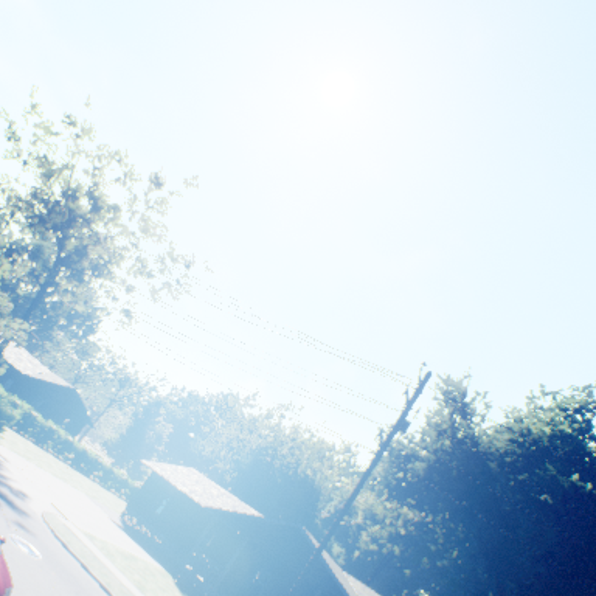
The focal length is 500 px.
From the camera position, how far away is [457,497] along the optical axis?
49.0 meters

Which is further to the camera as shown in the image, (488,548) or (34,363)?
(34,363)

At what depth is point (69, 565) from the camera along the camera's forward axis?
14.5 meters

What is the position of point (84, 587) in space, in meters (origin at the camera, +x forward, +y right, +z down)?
(13.53, -6.62, 9.04)

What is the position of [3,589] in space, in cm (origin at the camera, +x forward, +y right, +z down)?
(730, -507, 504)

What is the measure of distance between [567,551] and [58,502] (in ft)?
120

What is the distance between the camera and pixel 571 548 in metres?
39.7

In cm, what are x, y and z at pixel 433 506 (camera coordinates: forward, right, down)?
(4819, 1287, 2053)

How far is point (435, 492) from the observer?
49266 millimetres

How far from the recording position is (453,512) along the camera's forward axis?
49.6 meters

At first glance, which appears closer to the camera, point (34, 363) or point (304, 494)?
point (34, 363)

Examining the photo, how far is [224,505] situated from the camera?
35.4 meters

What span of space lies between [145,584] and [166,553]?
56.0 feet

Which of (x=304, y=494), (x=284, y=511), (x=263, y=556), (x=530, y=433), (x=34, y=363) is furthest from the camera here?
(x=284, y=511)

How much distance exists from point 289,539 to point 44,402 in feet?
120

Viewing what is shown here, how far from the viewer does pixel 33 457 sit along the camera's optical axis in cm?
3214

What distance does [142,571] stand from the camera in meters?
21.9

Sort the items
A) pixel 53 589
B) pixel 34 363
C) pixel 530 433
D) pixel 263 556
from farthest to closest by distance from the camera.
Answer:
pixel 34 363
pixel 530 433
pixel 263 556
pixel 53 589

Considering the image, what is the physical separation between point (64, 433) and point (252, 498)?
27461 millimetres

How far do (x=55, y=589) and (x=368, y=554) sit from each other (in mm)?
63109

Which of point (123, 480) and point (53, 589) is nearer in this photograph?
point (53, 589)

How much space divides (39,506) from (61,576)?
7.35 metres

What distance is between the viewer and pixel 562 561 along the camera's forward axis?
39.0 m
